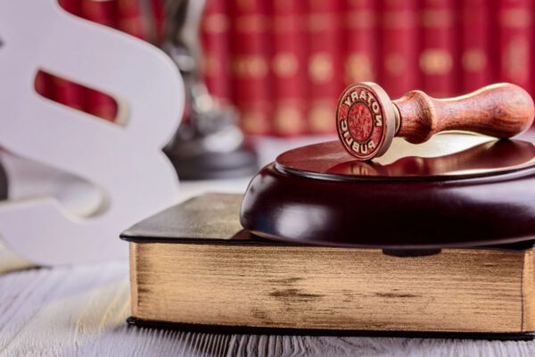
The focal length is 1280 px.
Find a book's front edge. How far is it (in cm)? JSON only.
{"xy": [133, 277], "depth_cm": 47.4}
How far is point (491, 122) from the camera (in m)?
0.486
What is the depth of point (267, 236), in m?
0.450
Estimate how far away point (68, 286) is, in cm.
54.4
